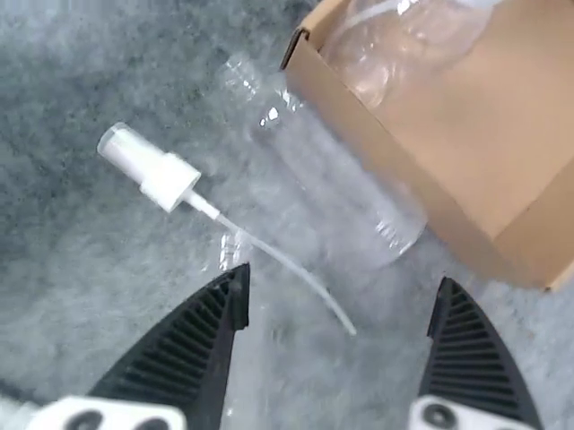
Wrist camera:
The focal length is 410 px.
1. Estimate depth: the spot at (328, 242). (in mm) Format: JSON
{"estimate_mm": 214}
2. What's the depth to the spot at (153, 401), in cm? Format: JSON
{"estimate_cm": 8.2}
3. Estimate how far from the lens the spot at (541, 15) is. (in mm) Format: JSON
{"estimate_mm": 228}
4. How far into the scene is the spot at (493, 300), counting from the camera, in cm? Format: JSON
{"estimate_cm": 23.1}
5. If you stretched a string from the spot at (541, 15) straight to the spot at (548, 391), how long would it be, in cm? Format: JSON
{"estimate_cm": 21.8}
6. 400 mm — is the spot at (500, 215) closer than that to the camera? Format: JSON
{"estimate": true}
